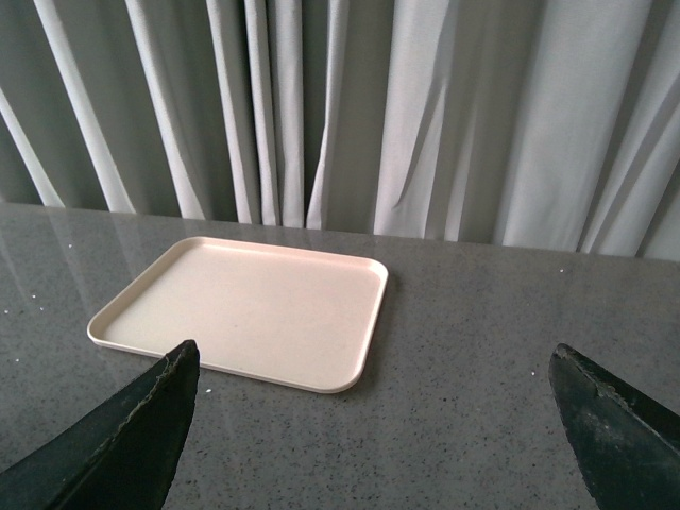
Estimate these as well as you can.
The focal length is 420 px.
> I want to know how far the spot at 538,28 is from the camera. Tell me briefly.
Maybe 469 mm.
> How far into the scene is the spot at 78,438, counting from the camera? Tell me briefly.
Depth: 67 mm.
> Could you estimate how far the spot at 4,305 is from the camera? Tell me briefly.
Roughly 502 mm.
> Which is the closer of the two, the spot at 336,31 or the spot at 317,412? Tell me briefly.
the spot at 317,412
> What's the distance to the spot at 376,481 from the camera position? Tell me briefly.
The spot at 376,481 sits about 318 mm away.
